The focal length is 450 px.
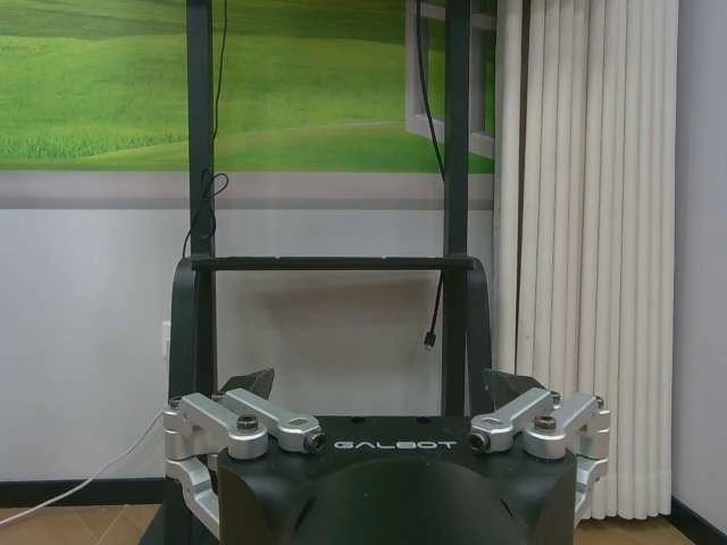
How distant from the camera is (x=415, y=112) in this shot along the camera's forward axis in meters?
1.015

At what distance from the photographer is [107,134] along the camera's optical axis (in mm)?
978

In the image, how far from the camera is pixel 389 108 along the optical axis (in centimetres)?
101.1

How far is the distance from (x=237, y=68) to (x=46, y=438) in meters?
0.955

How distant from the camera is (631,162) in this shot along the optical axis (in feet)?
2.981

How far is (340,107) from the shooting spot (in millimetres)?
1004

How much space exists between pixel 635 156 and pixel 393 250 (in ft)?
1.767

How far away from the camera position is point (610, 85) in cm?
89.7

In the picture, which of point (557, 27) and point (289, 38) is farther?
point (289, 38)

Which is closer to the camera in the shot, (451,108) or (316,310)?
(451,108)

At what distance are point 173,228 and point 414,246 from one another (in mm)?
551

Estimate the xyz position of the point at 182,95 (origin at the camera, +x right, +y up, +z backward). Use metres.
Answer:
(-0.391, 0.405, -0.982)

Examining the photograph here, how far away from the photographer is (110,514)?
999mm

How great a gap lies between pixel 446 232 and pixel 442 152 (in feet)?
0.683

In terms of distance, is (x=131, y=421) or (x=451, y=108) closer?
(x=451, y=108)

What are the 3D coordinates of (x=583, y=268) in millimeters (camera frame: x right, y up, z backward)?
(469, 19, -923)

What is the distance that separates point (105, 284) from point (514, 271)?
2.956 feet

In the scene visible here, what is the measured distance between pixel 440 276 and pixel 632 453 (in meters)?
0.559

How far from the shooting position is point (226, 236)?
3.325ft

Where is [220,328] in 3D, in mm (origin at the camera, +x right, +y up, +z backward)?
(-317, -118, -1027)

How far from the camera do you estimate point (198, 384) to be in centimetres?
89.1
